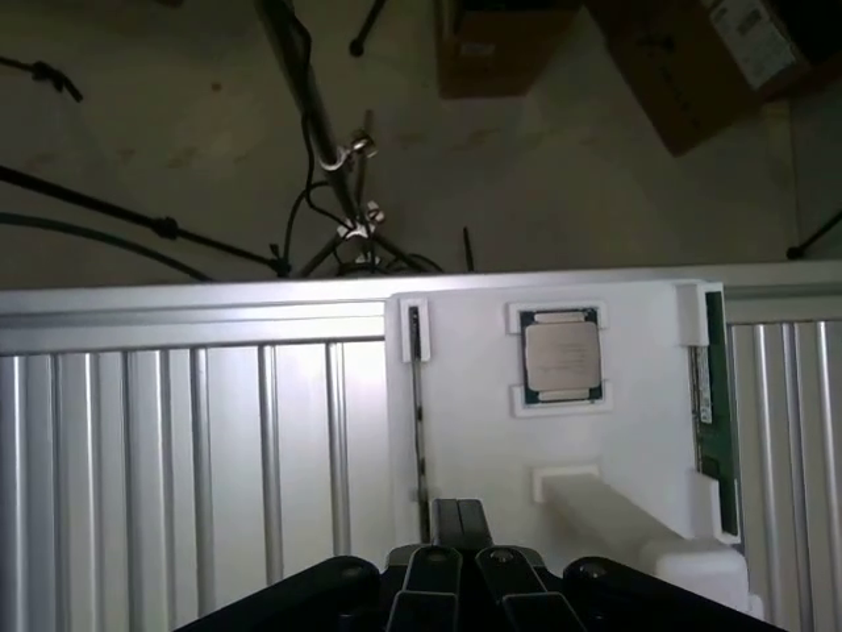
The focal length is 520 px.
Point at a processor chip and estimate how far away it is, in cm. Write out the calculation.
Location: (562, 361)
Edge pixels: (559, 310), (563, 400)
Size in pixels = sqrt((563 - 559)^2 + (400 - 310)^2) = 90 px
True size: about 5.1 cm
Distance from the camera = focal length * true size / size in pixels = 520 * 5.1 / 90 = 29.5 cm
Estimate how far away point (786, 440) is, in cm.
31.8
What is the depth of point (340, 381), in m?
0.31
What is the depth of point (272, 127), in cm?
117.1
